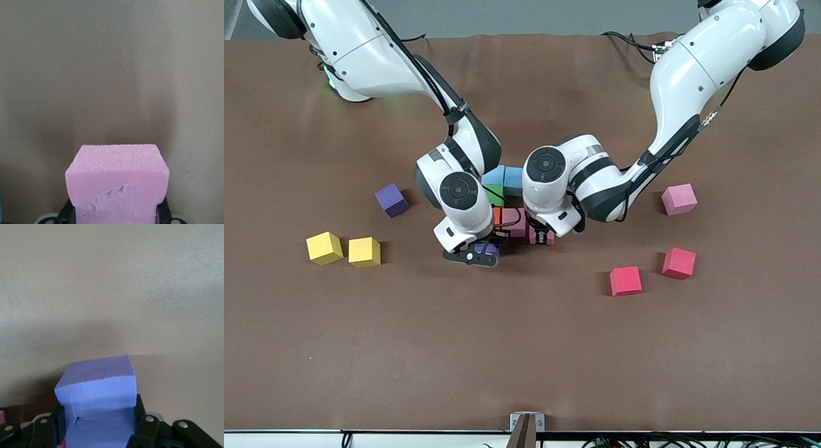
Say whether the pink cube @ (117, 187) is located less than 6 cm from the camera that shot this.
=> Nope.
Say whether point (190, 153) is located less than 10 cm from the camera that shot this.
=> Nope.
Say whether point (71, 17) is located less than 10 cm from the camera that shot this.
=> Nope.
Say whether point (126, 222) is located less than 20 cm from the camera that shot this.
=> Yep.
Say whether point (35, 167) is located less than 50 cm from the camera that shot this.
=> Yep.
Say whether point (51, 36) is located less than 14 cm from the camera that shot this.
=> Nope.
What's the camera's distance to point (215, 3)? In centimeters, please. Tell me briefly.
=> In camera coordinates, point (215, 3) has a depth of 17.8 cm.
